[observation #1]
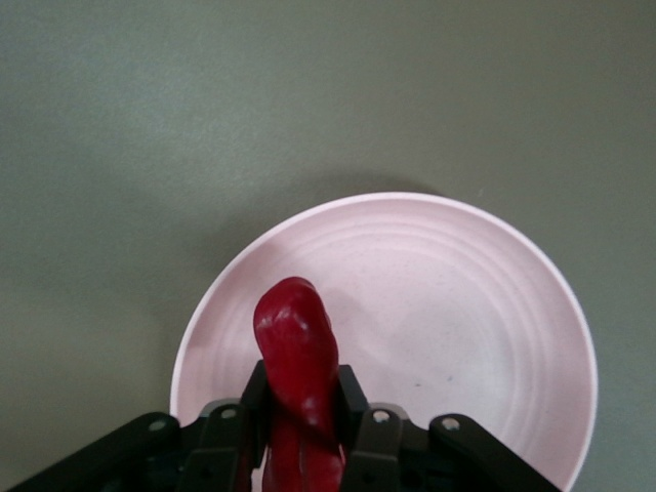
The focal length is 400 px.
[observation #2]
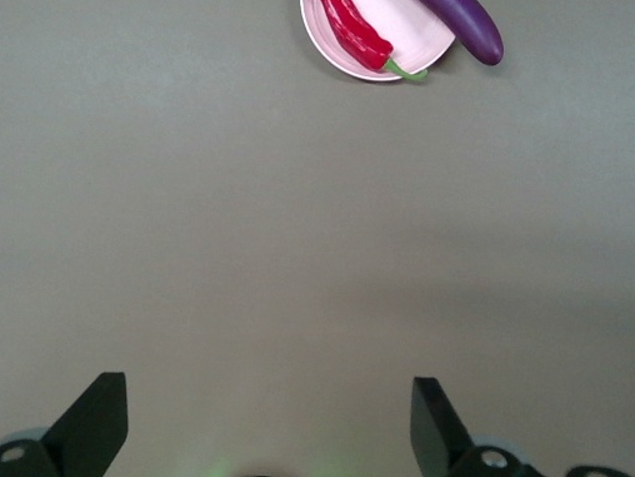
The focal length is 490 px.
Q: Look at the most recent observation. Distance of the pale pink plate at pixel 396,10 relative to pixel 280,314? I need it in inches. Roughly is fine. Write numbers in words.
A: Seventeen inches.
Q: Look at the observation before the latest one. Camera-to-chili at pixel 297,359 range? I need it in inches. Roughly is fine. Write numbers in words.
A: Five inches.
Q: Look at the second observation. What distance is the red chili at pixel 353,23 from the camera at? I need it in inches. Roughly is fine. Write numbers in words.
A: Twenty-two inches.
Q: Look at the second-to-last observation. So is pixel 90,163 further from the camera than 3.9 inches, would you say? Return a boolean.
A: True
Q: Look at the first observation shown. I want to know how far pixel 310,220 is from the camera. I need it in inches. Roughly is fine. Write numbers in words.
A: Seven inches.
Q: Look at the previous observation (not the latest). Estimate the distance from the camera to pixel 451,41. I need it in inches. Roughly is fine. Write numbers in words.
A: Eight inches.
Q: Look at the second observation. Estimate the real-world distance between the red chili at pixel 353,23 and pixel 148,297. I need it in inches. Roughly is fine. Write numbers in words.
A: Eighteen inches.
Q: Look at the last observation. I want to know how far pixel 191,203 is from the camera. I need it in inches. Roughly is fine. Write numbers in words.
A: Twenty-five inches.
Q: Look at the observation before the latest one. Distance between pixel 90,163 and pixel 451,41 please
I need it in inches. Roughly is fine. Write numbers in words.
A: Seven inches.
